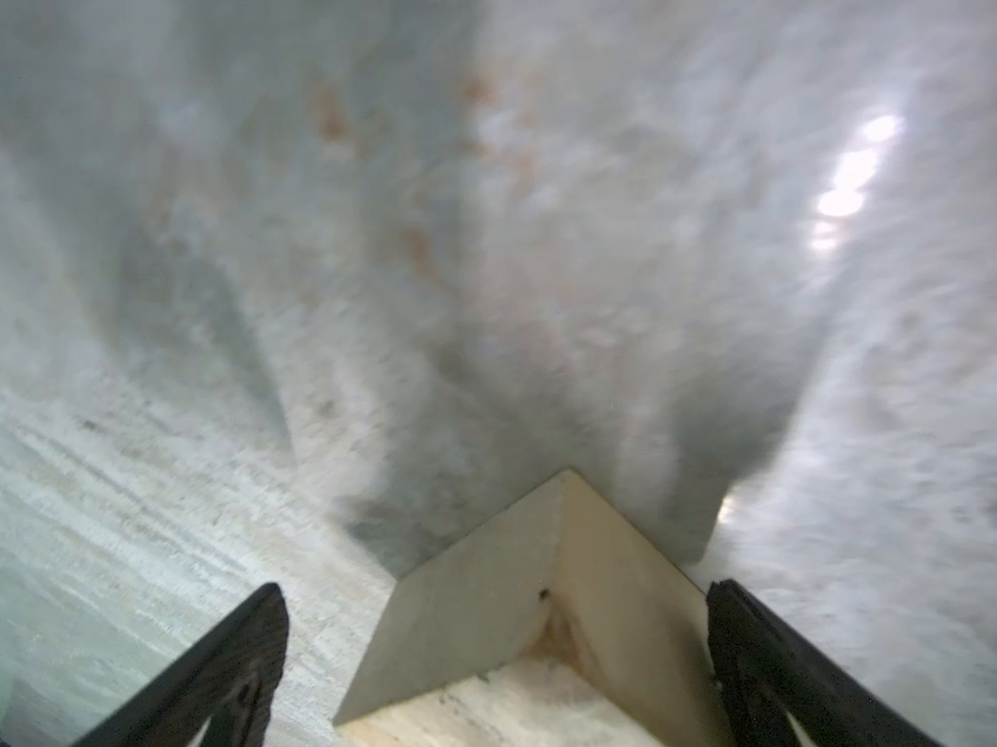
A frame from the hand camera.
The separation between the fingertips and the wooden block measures 1.1 inches.
